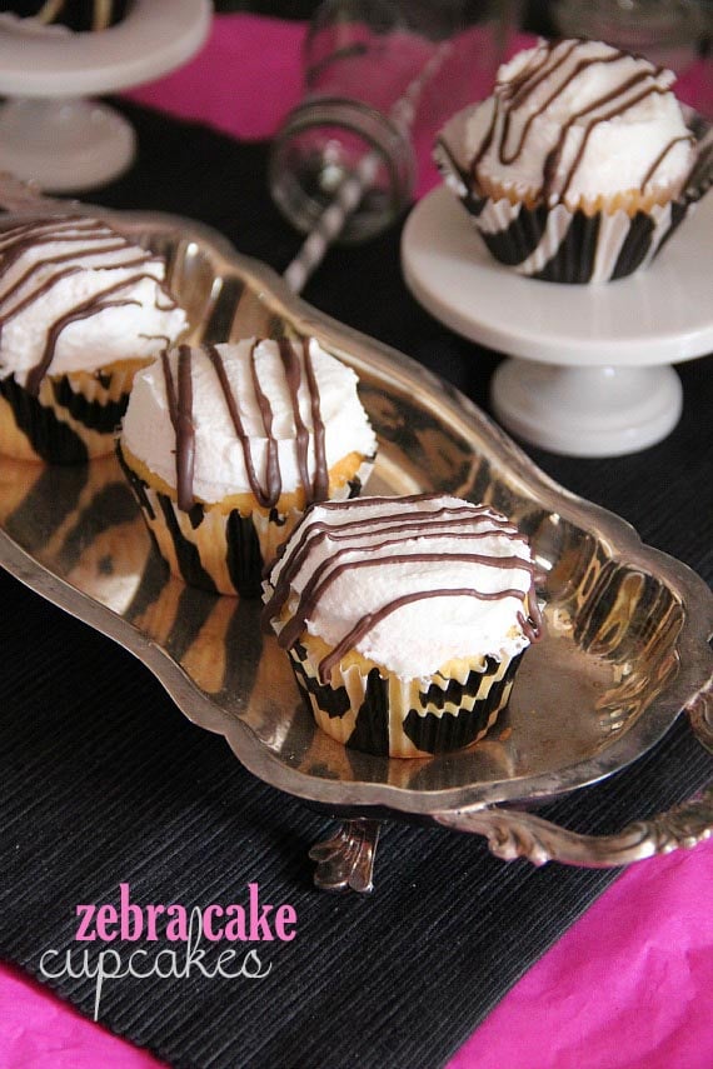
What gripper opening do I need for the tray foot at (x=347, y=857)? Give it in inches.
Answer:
I'd put it at 0.6 in.
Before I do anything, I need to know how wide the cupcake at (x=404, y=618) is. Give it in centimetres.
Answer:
My estimate is 7.0 cm.
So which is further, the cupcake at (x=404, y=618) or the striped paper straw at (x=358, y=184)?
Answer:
the striped paper straw
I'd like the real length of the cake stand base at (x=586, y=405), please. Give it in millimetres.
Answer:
About 65 mm, I think.
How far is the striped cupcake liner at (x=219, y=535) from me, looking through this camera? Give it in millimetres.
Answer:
About 593 mm from the camera.
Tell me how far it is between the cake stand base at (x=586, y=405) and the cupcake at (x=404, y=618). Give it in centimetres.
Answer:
Roughly 21.2 cm in a straight line.
